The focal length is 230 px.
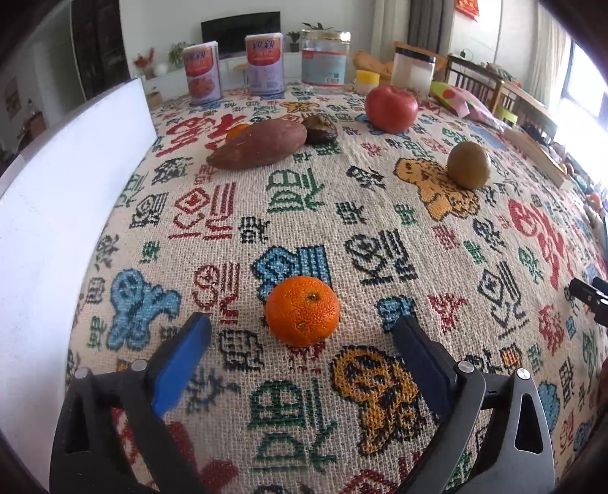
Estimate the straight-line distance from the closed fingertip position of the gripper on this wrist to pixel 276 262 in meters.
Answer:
0.033

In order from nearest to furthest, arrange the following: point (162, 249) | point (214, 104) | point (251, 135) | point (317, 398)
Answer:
1. point (317, 398)
2. point (162, 249)
3. point (251, 135)
4. point (214, 104)

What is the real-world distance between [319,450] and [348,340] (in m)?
0.057

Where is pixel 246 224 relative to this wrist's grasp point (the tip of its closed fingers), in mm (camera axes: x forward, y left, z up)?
(25, 37, 53)

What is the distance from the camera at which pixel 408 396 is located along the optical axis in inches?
3.51

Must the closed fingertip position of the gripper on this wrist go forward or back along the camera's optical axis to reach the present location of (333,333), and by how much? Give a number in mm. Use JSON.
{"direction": "back", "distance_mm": 19}

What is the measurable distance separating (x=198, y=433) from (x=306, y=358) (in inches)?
2.63

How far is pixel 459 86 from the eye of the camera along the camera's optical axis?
1.390m

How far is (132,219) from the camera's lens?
0.527 feet

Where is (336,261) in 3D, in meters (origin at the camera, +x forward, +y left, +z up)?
(0.137, -0.021, -0.006)

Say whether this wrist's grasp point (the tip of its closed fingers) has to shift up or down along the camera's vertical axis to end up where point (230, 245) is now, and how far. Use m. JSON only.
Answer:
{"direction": "up", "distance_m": 0.039}

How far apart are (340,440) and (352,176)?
184 mm

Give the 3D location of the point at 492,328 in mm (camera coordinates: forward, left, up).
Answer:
(105, -120, -49)

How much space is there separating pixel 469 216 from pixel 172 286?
0.233 m

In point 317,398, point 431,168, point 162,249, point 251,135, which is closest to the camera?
point 317,398

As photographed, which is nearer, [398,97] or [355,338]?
[355,338]

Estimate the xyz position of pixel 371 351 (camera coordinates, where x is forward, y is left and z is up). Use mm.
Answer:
(105, -35, -49)

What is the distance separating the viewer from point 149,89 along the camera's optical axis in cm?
176.2

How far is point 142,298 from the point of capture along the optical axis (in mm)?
119

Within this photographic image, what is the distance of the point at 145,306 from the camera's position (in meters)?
0.116

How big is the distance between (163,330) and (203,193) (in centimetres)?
11.3

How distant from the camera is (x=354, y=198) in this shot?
170mm

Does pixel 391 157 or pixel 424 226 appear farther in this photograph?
pixel 391 157

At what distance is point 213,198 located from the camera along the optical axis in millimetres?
172

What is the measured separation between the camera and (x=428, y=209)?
0.166 metres

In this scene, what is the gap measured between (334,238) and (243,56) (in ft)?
9.109

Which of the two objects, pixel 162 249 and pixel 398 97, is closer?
pixel 162 249
